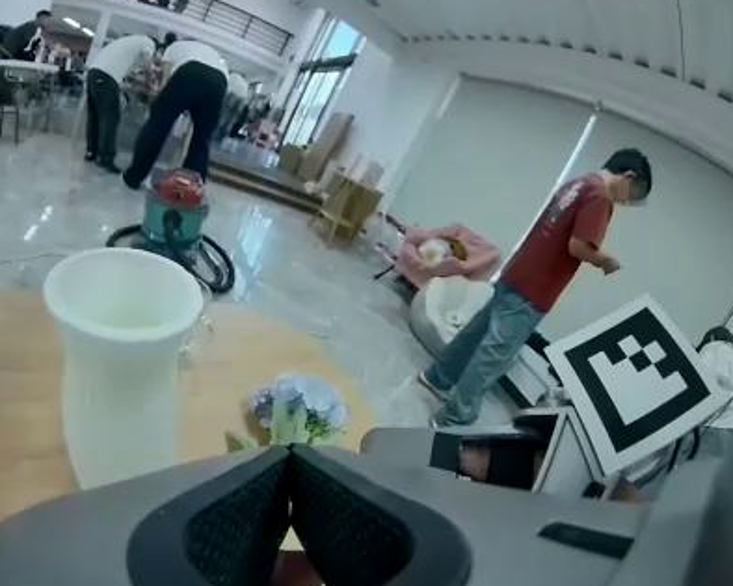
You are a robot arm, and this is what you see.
Tell me the distance from the viewpoint to the spot at (382, 209). Give it in m. No need to be exact. Answer: 3.6
Tell me the distance from the viewpoint to the spot at (293, 410). Give it in m. No need to be exact. Answer: 0.3
Tell me the distance from the viewpoint to the spot at (272, 196). Give it in m. No need to be exact. Answer: 3.3
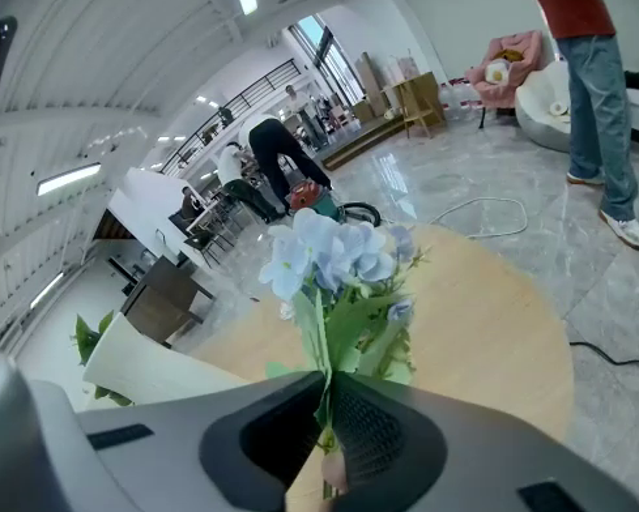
Tell me the distance from the viewpoint to the spot at (216, 294). Give it in m. No need to be exact. Answer: 2.2
Tell me the distance from the viewpoint to the spot at (163, 265). Give it in m. No need to be exact. Answer: 1.8
Tell me the distance from the viewpoint to the spot at (263, 157). Give it in m. No need to be exact. Answer: 1.9
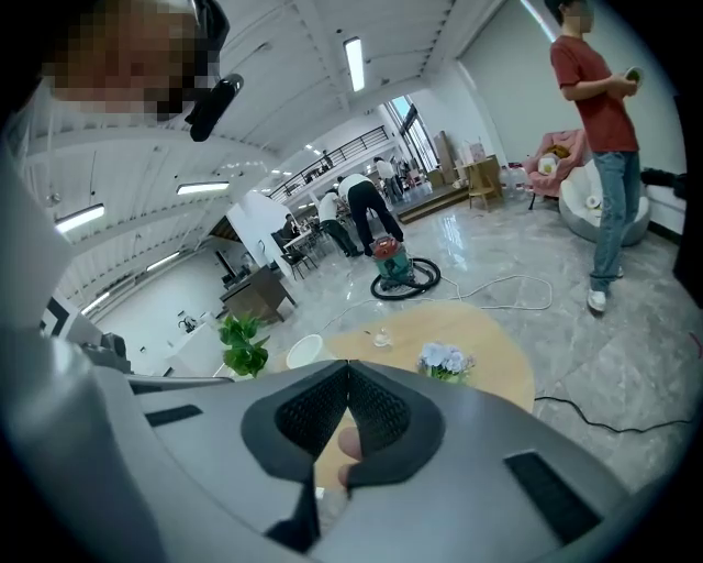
Tell me the distance from the viewpoint to the spot at (383, 256). Give it in m. No need to be exact. Answer: 1.4
Tell me the distance from the viewpoint to the spot at (264, 322). Give it in m. No need to be exact. Answer: 2.5
Tell me the distance from the viewpoint to the spot at (332, 324). Give it in m. No need to be exact. Answer: 1.6
